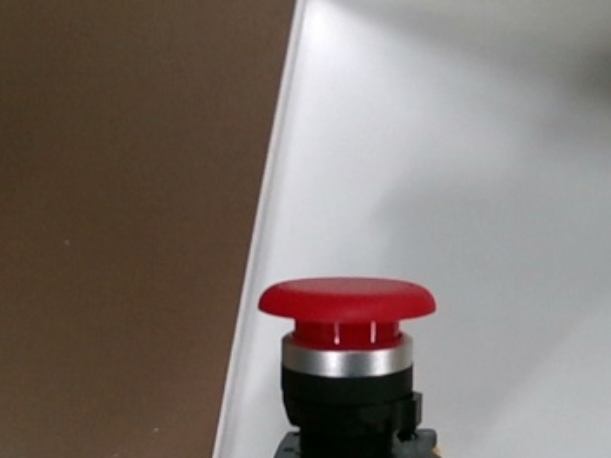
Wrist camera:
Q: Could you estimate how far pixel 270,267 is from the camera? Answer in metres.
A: ~0.215m.
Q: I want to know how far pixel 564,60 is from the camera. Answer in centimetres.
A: ~21.2cm.
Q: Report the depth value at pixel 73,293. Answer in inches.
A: ~14.6in.
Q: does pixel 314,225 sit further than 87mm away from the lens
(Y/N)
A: Y.
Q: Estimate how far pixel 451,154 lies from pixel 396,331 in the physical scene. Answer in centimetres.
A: ~8.9cm.
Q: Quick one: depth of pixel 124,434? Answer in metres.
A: ~0.371m.
